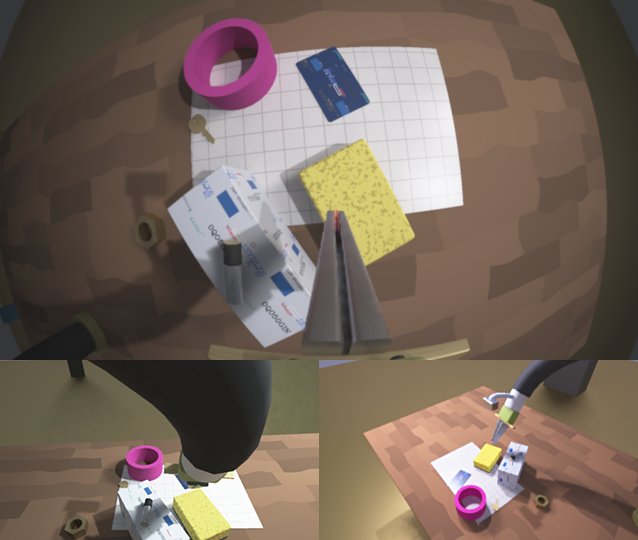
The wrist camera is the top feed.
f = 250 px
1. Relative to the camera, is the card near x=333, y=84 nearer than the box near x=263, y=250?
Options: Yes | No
No
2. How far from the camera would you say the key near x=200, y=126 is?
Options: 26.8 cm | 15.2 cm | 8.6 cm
26.8 cm
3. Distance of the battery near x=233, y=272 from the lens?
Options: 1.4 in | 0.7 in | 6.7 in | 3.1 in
6.7 in
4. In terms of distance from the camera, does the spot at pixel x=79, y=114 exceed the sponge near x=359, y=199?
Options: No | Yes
Yes
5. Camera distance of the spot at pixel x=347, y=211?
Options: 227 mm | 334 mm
227 mm
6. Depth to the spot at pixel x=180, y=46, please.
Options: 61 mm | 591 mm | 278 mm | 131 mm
278 mm
